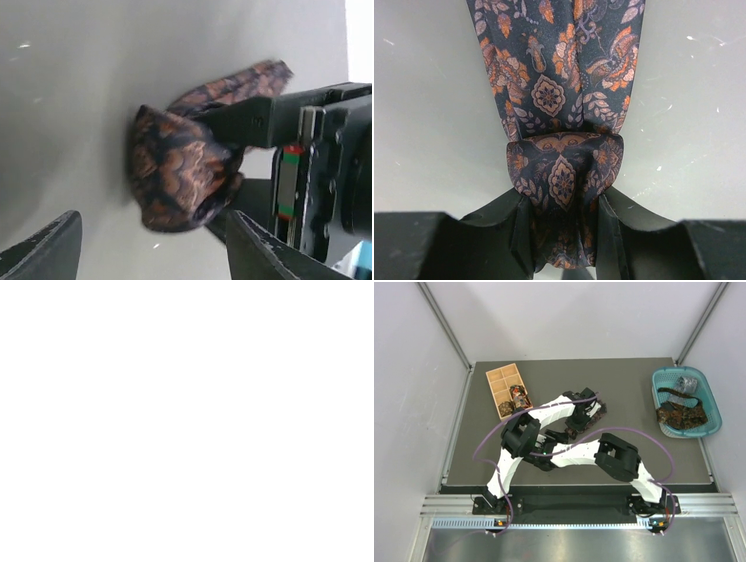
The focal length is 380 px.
camera to the coil located at (x=180, y=172) distance pls
Report lengths in millimeters. Format: JSON
Answer: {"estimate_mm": 169}
Please tell me the depth of pixel (x=227, y=66) as seen from the camera. Report lengths in millimeters. Format: JSON
Answer: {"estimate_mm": 288}
Who's farther from the camera here, pixel (x=204, y=233) or pixel (x=362, y=110)? Format: JSON
Answer: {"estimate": "pixel (x=204, y=233)"}
Quick one: depth of pixel (x=86, y=183)? Report lengths in millimeters. Format: JSON
Answer: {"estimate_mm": 175}
Which is farther out, pixel (x=202, y=261) or pixel (x=188, y=198)? Format: JSON
Answer: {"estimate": "pixel (x=202, y=261)"}
